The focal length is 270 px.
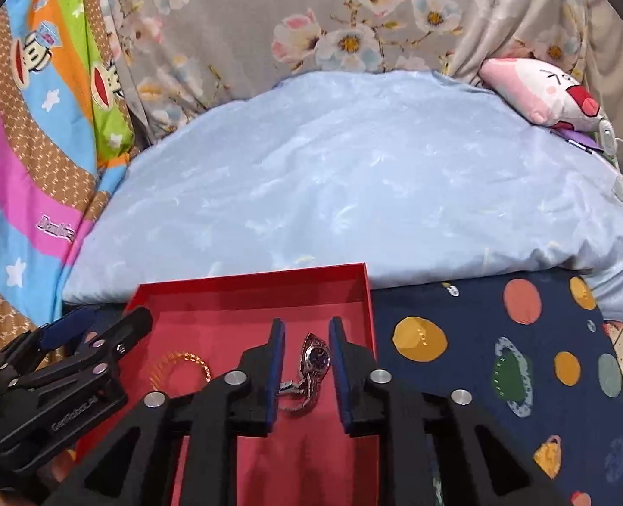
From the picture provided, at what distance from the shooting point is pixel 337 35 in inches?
25.55

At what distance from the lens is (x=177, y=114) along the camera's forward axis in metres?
0.864

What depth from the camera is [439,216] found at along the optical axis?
10.16 inches

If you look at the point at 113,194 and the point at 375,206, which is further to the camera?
the point at 113,194

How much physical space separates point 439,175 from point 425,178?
0.023 m

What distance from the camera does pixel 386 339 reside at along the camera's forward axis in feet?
0.678

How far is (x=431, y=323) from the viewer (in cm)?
20.5

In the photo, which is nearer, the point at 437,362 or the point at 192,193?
the point at 437,362

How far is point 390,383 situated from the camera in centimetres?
7.3

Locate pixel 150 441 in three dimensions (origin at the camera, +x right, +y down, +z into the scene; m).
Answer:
(-0.039, 0.046, 0.044)

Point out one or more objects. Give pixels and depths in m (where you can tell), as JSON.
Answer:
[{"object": "dark blue dial", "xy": [316, 360], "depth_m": 0.195}, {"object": "shallow red tray", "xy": [253, 291], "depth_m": 0.239}, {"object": "planet-print cloth", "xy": [499, 360], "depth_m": 0.166}, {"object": "gold open bangle", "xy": [180, 362]}, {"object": "pink plush pillow", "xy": [537, 88]}]

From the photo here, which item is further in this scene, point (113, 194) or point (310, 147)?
point (113, 194)

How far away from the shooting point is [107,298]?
0.917ft

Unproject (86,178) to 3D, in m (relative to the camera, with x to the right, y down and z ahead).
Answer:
(-0.536, -0.185, 0.450)

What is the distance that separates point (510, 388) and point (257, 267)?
0.254m

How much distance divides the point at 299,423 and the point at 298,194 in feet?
0.843

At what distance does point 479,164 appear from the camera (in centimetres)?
32.6

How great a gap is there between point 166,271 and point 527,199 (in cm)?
45.4
